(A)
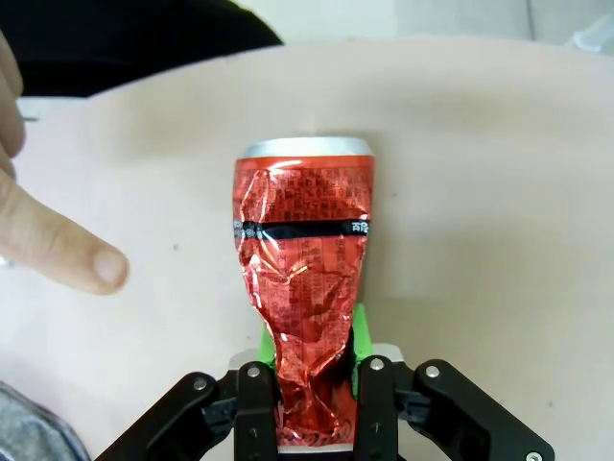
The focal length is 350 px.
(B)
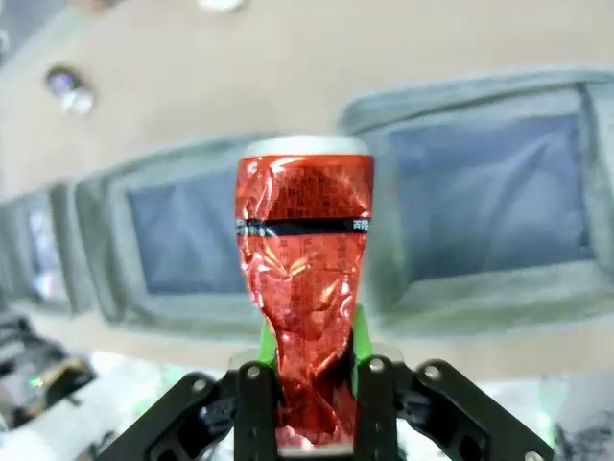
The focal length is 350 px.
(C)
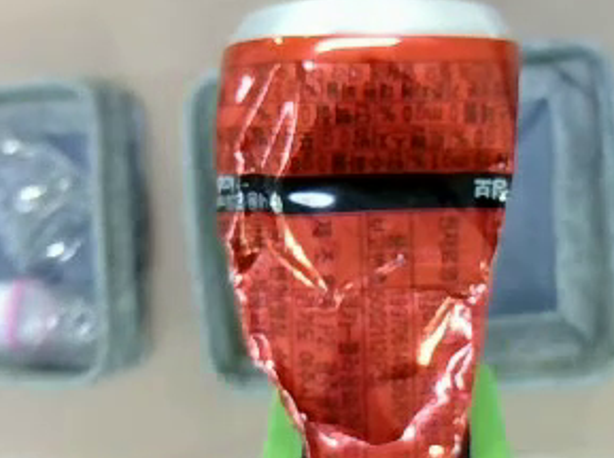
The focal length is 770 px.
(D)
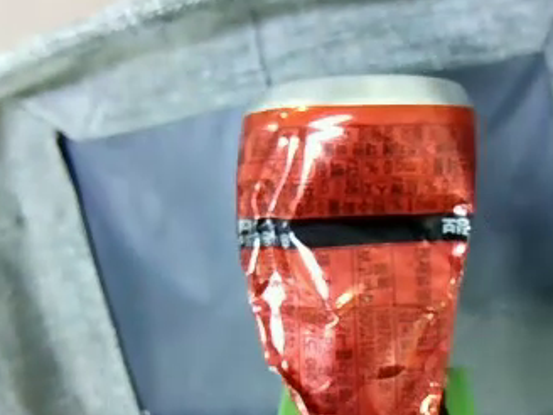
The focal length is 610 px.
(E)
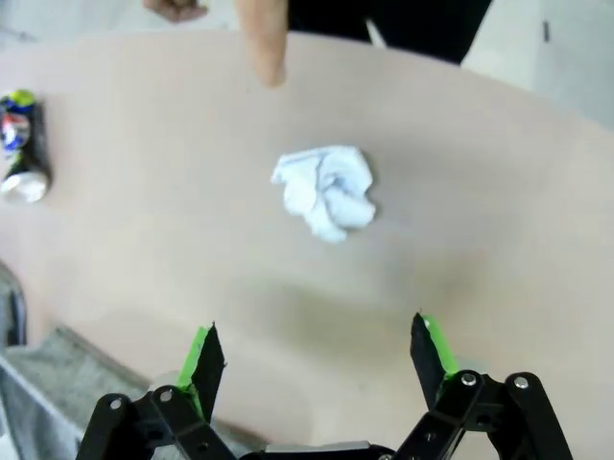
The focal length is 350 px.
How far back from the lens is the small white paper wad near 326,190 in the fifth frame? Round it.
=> Roughly 19cm.
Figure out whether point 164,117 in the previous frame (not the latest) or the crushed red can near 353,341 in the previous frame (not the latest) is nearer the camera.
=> The closer one is the crushed red can near 353,341 in the previous frame (not the latest).
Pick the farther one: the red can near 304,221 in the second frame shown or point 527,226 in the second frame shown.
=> Point 527,226 in the second frame shown is further.
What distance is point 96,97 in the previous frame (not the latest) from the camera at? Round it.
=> Around 25cm.
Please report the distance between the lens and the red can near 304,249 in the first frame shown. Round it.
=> Depth: 11cm.
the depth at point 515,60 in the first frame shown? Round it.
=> Depth: 12cm.
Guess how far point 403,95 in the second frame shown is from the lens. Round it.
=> It's 27cm away.
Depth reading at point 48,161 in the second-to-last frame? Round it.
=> It's roughly 27cm from the lens.
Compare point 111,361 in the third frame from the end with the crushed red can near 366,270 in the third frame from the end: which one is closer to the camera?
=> The crushed red can near 366,270 in the third frame from the end, by the look of it.
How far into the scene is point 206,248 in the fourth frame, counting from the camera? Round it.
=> Close to 26cm.
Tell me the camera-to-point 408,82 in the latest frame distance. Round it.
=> Somewhere near 19cm.
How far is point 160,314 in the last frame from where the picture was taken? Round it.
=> 25cm, roughly.
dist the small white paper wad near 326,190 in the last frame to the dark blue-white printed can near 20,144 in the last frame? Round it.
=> approx 30cm
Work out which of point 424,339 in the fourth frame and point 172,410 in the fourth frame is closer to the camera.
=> Point 424,339 in the fourth frame is closest.
